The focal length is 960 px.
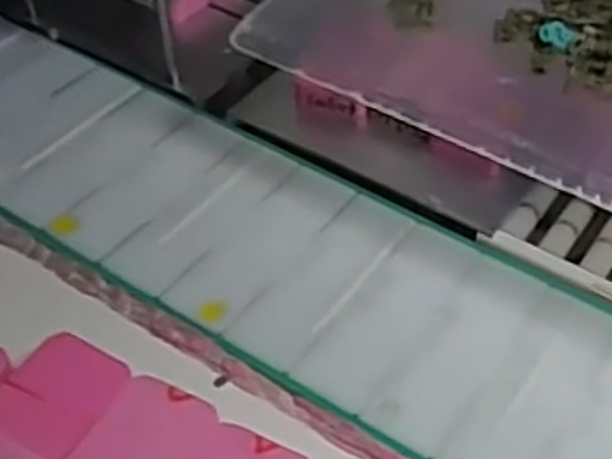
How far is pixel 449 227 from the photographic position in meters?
0.496

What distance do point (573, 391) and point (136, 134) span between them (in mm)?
277

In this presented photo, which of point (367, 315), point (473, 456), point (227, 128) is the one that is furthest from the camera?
point (227, 128)

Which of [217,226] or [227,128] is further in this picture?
[227,128]

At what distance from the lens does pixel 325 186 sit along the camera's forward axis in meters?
0.514

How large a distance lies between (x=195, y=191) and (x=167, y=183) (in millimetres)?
17

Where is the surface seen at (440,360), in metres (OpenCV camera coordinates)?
(0.062, 0.059, 0.433)

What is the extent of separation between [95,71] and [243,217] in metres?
0.159

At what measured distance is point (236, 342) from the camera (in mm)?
447

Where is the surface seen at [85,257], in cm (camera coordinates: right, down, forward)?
(-10.7, 1.3, 48.7)

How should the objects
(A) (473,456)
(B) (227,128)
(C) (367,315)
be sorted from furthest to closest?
(B) (227,128), (C) (367,315), (A) (473,456)

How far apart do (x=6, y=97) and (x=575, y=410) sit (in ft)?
1.185

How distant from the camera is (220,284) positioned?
0.467 m

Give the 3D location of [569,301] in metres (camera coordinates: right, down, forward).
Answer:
(0.128, 0.035, 0.454)

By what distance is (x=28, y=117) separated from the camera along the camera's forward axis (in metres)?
0.554

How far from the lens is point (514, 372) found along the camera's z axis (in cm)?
42.6

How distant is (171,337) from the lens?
459 mm

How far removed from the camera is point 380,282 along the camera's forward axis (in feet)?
1.526

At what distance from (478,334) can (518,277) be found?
0.042m

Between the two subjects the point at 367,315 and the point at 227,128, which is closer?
the point at 367,315

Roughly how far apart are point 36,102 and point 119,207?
10.4cm

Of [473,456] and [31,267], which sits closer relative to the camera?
[473,456]

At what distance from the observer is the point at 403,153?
544mm
